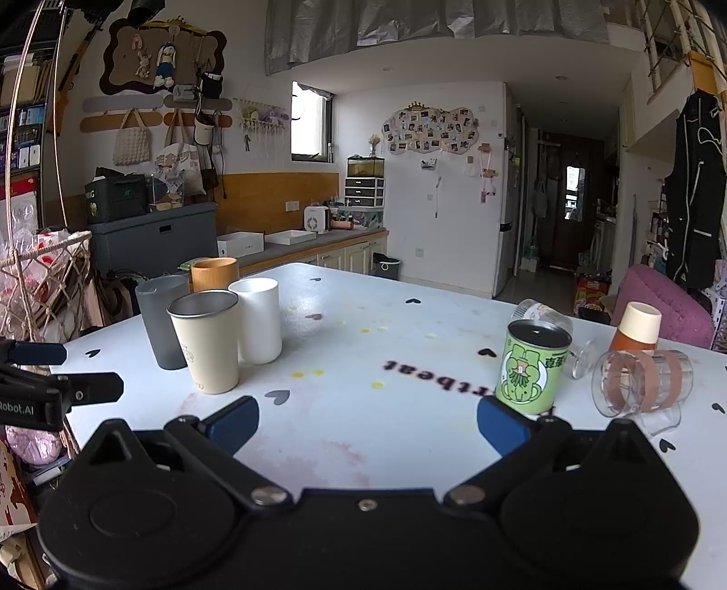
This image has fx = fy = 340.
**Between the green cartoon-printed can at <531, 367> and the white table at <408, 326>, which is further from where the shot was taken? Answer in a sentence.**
That would be the white table.

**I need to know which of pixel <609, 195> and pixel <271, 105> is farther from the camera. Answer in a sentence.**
I think pixel <609, 195>.

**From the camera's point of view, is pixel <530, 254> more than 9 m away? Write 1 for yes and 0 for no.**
0

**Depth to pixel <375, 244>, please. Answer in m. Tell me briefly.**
Somewhere near 3.03 m.

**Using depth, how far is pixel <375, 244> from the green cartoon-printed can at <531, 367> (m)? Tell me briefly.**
Close to 2.82 m.

